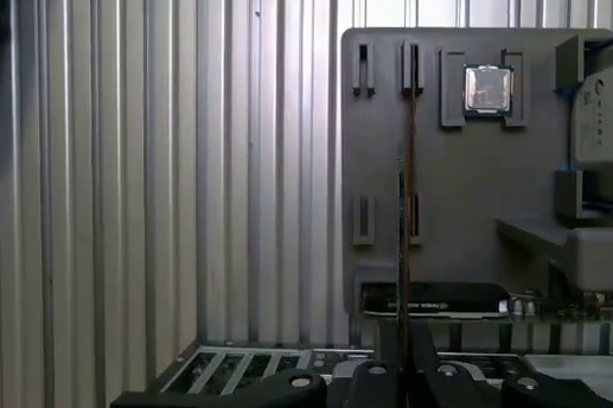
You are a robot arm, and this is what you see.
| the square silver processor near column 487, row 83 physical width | 3 centimeters |
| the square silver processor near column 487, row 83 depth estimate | 33 centimeters |
